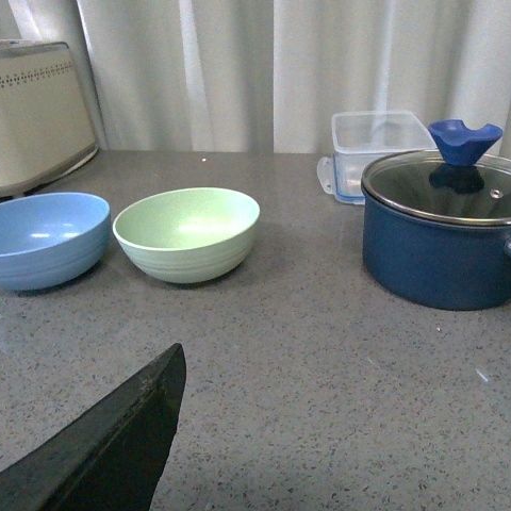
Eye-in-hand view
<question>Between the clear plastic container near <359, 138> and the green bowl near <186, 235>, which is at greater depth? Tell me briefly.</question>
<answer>The clear plastic container.</answer>
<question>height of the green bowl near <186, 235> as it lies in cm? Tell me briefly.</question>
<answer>It stands 5.7 centimeters high.</answer>
